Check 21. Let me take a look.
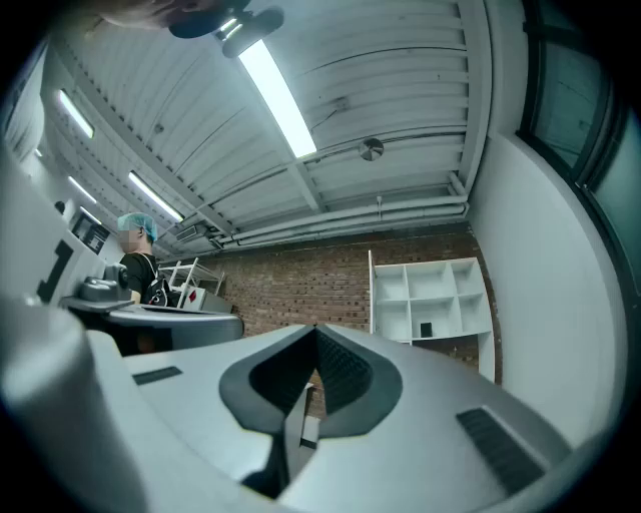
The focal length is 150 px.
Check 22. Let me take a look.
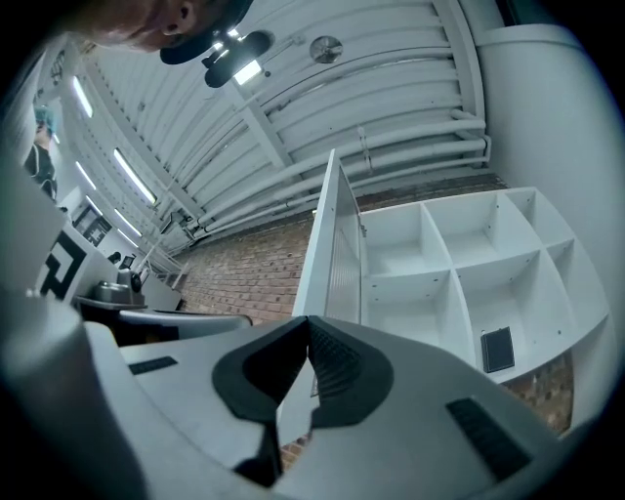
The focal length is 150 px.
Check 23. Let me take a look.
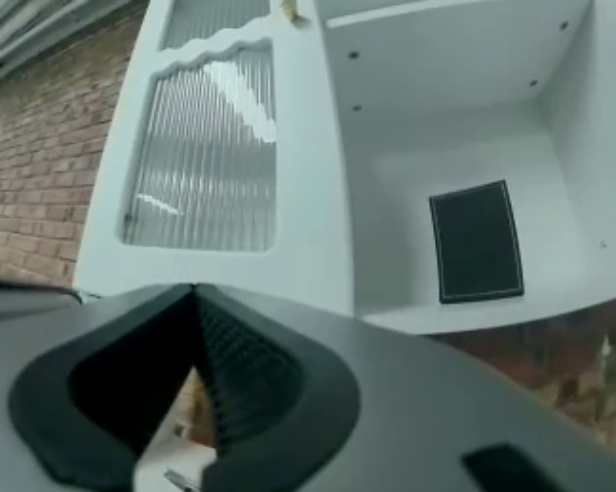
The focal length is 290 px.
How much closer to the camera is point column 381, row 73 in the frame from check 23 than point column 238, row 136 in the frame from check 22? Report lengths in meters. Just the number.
0.91
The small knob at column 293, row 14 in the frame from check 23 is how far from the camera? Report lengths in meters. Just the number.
0.26
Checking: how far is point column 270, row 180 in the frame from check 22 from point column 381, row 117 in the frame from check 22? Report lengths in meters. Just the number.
1.14
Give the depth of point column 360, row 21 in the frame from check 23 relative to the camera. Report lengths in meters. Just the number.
0.28
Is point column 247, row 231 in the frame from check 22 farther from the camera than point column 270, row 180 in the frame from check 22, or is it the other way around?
point column 247, row 231 in the frame from check 22
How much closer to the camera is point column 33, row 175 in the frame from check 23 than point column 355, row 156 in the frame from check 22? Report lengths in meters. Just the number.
0.31
